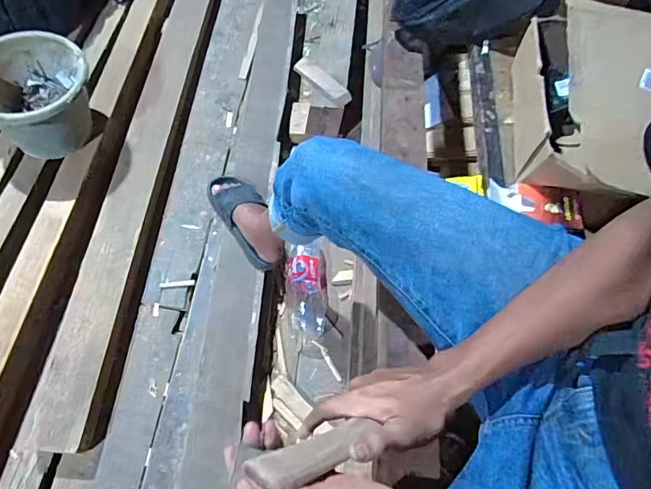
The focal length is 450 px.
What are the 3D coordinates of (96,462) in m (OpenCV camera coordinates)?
(-0.487, 0.463, 0.915)

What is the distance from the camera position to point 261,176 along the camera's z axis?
117.5cm

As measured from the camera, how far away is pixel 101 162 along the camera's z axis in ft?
3.880

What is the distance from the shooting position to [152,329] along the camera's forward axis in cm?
105.3

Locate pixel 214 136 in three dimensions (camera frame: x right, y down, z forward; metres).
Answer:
(-0.339, -0.326, 1.335)

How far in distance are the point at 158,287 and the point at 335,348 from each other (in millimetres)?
466

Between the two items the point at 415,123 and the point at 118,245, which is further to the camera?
the point at 118,245

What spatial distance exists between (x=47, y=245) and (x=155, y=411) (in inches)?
18.48

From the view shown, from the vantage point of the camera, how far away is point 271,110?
1353 millimetres

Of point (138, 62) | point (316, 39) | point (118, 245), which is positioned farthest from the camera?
point (316, 39)

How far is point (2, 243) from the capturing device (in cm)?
98.5

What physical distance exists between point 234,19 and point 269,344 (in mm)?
1181

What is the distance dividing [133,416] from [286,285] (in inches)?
17.79

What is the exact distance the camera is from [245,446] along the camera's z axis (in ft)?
1.313

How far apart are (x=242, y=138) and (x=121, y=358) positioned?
2.296 ft

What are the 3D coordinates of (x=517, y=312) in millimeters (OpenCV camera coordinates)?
(187, 67, 465)

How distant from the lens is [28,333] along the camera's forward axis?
94.0 cm

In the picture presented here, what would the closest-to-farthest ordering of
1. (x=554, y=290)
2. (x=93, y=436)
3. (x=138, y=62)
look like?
(x=554, y=290) < (x=93, y=436) < (x=138, y=62)

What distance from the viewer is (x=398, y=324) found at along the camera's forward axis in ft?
2.084

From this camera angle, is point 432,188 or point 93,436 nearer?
point 432,188

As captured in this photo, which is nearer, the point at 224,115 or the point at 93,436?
the point at 93,436

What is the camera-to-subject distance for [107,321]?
39.40 inches

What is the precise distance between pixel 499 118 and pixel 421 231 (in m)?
0.363
